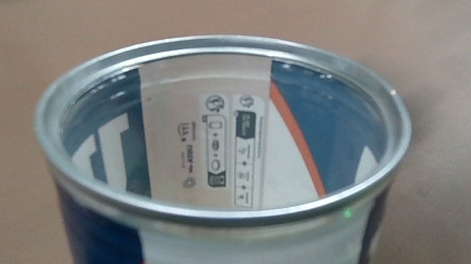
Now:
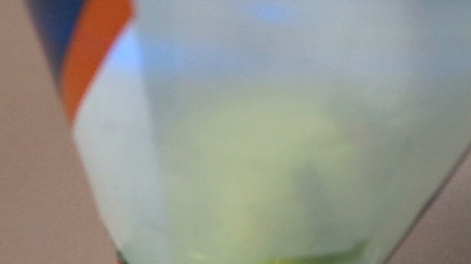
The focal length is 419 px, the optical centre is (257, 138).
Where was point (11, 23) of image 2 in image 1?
out of view
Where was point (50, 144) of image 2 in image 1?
out of view
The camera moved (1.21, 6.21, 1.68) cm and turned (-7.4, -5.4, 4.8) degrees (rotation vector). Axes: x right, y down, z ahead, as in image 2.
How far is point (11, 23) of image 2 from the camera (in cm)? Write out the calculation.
In image 1: out of view, so can't triangulate
Estimated depth ≈ 32.7 cm
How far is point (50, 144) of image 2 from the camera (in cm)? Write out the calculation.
In image 1: out of view, so can't triangulate
Estimated depth ≈ 25.3 cm
